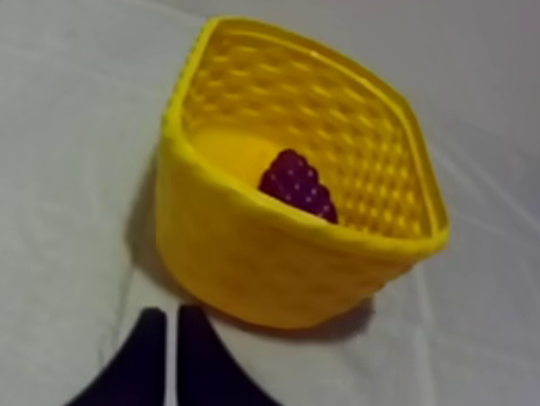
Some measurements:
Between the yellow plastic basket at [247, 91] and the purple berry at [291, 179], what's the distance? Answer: 100 mm
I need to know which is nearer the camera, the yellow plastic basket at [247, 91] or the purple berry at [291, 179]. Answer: the purple berry
